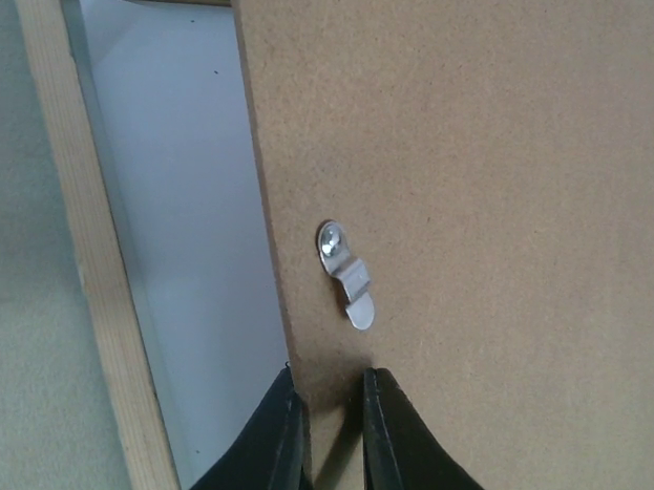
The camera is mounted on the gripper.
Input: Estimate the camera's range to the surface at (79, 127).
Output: around 16.3 centimetres
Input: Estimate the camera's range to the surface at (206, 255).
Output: around 17.9 centimetres
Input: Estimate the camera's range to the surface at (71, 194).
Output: around 15.9 centimetres
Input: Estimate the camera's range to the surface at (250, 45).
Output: around 7.7 centimetres
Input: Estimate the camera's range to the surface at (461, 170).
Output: around 11.2 centimetres
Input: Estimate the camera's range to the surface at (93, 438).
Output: around 15.0 centimetres
